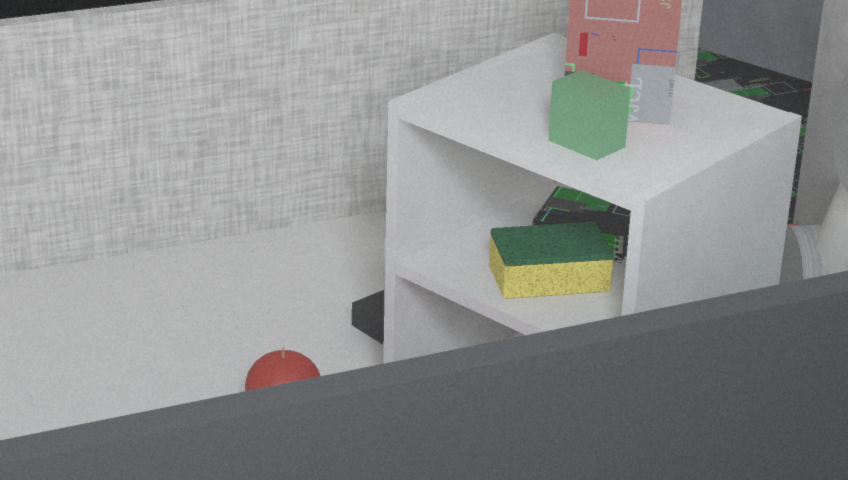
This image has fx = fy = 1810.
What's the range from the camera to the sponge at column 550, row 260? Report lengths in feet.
5.2

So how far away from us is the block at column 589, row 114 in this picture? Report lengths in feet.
4.9

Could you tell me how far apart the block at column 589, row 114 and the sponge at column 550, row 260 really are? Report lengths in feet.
0.5

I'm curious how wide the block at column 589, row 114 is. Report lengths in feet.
0.2

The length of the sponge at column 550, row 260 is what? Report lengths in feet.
0.4

